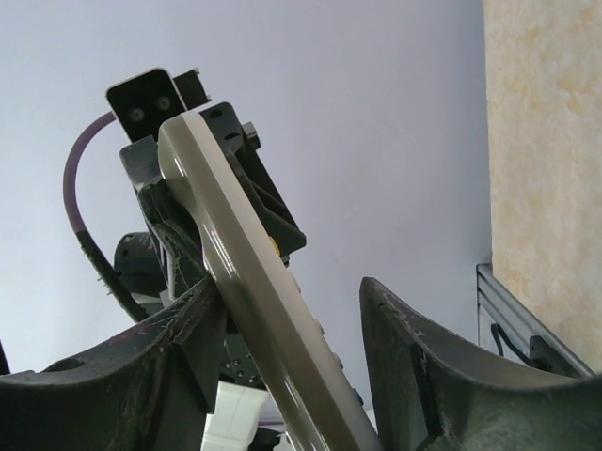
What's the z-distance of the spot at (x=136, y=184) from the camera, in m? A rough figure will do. 0.20 meters from the camera.
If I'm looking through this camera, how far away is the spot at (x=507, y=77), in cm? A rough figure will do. 49 centimeters.
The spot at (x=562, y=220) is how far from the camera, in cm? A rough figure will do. Roughly 40 centimeters from the viewpoint.
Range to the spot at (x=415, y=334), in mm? 89 millimeters, roughly.
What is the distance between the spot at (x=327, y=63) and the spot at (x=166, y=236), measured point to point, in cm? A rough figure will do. Just about 55 centimeters.
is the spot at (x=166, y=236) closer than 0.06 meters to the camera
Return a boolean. false
